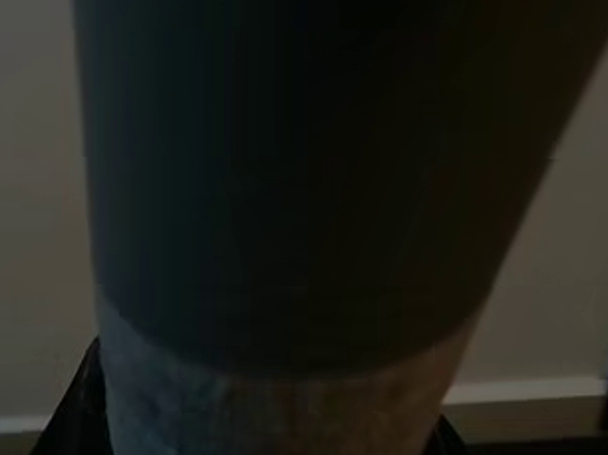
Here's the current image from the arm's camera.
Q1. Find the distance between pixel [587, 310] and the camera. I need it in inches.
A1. Approximately 28.3 in.

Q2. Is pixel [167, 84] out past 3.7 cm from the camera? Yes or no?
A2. Yes

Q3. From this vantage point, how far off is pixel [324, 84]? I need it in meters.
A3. 0.048 m.

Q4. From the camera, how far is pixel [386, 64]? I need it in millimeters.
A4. The depth is 48 mm.

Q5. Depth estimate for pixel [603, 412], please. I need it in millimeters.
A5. Estimated at 811 mm.

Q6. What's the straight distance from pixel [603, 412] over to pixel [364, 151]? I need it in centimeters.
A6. About 83.0 cm apart.

